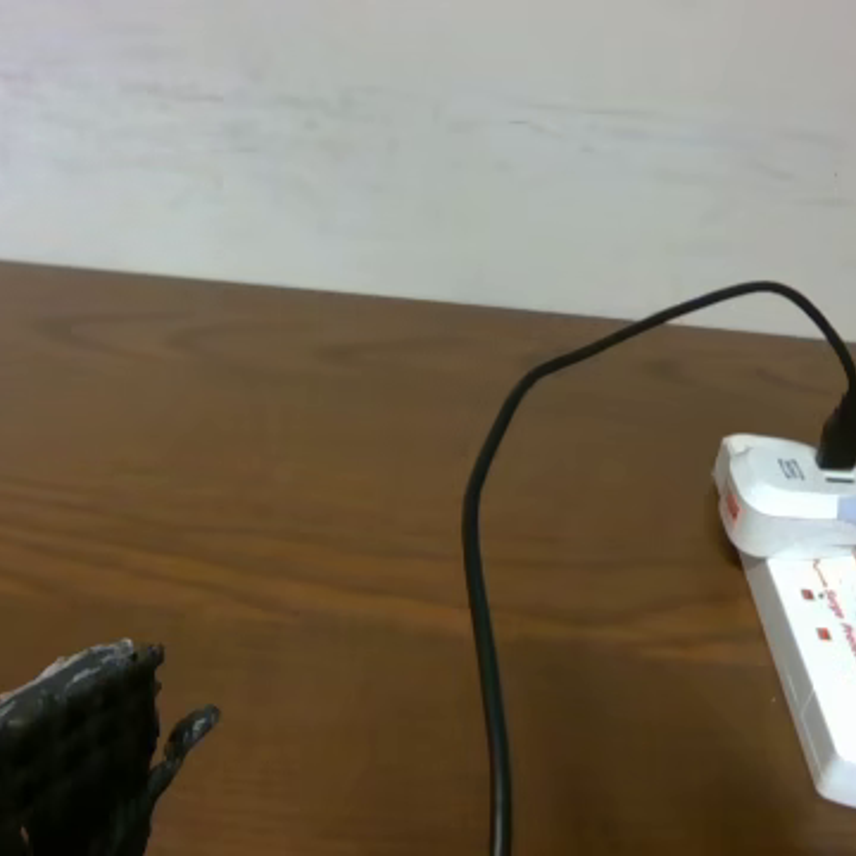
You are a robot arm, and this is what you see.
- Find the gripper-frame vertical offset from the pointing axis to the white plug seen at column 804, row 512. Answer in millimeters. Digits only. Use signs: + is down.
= 105
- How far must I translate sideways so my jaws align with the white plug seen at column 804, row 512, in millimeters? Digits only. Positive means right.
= 123
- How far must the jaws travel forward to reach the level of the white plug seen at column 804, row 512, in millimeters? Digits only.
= 221
